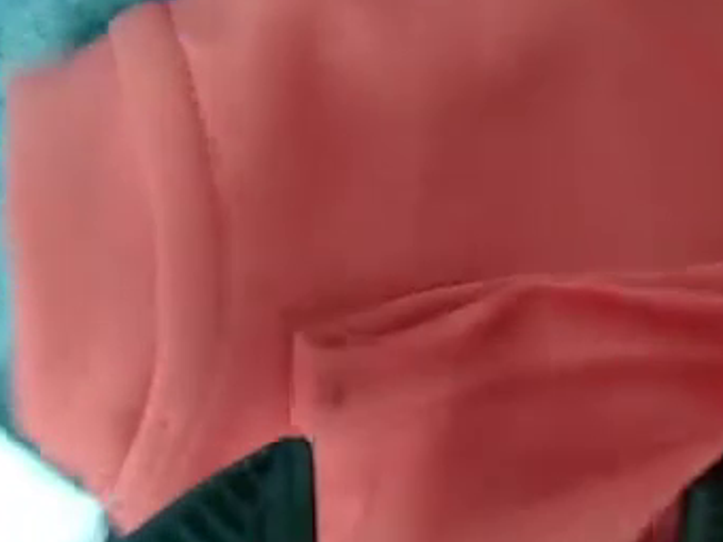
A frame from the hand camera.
Looking through the camera, the surface at (419, 434) is about 128 mm away.
Along the camera's viewing axis, the surface at (141, 460) is 128 mm out.
Along the camera's viewing axis, the surface at (615, 219) is 134 mm out.
From the lens, the surface at (402, 368) is about 130 mm away.
The surface at (152, 288) is at a depth of 123 mm.
